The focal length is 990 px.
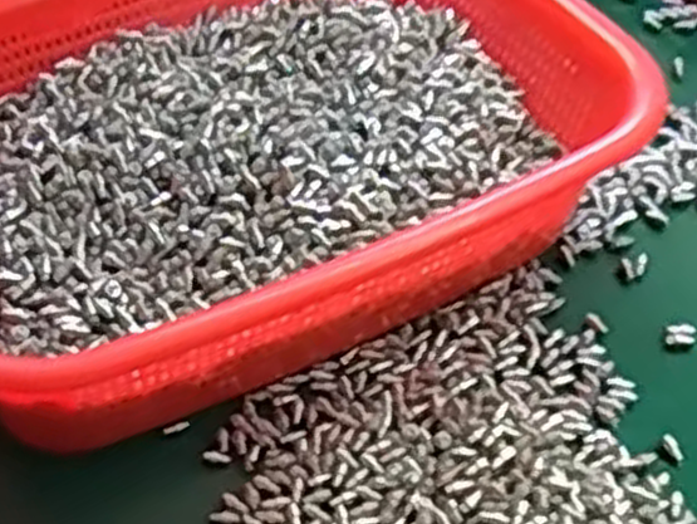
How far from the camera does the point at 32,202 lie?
0.362 meters

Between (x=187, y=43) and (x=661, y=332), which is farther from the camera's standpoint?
(x=187, y=43)

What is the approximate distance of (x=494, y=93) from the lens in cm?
44.3

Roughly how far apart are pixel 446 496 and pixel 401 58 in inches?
7.58

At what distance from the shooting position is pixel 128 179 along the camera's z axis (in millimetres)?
380

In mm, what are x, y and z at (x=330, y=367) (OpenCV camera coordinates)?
(-7, 40, 375)

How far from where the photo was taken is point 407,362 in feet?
1.243

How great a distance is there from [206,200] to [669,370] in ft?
0.606

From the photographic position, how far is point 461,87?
431 millimetres

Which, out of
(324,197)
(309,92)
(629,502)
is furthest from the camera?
(309,92)

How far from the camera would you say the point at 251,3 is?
1.567ft

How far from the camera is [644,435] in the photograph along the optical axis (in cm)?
36.6

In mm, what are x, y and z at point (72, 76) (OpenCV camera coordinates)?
(-119, -80, 425)

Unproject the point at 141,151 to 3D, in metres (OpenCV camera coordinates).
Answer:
(-0.081, -0.043, 0.386)

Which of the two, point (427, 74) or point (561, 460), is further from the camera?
point (427, 74)

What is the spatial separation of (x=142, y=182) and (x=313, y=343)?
0.301 ft

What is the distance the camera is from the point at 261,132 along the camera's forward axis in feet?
1.325

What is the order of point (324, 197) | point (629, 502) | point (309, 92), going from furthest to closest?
point (309, 92)
point (324, 197)
point (629, 502)

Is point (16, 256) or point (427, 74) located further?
point (427, 74)

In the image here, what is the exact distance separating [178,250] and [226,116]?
0.225 ft

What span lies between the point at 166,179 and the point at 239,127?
0.040 metres

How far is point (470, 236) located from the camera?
1.126 ft

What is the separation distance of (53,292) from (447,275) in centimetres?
14.3
